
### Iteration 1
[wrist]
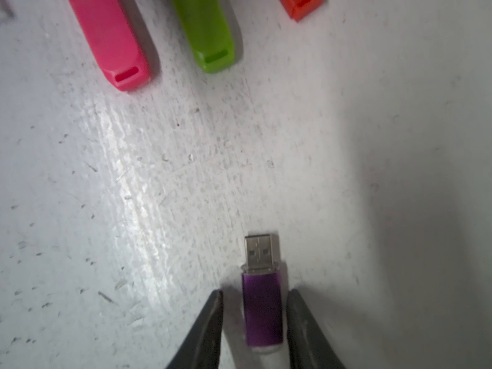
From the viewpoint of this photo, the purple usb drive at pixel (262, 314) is 9.1 cm away.
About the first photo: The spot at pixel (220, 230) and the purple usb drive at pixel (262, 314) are 3.9 cm apart.

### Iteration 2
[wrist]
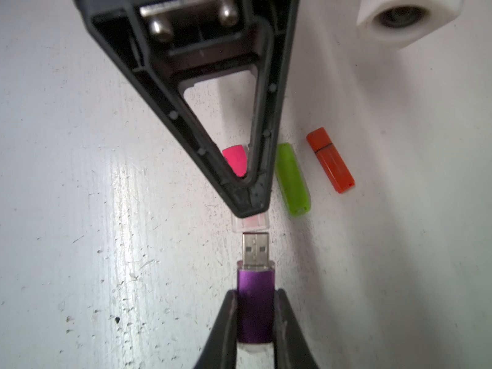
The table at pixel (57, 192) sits 16.5 cm from the camera.
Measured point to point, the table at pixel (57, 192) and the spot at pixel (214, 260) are 12.9 cm apart.
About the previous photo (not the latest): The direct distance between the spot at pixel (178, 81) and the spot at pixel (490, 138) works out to 15.0 cm.
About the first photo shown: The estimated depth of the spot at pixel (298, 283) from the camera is 9.8 cm.
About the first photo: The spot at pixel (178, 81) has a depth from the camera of 9.5 cm.
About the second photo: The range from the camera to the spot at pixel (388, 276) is 16.4 cm.
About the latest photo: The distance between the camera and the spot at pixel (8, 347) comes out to 14.1 cm.
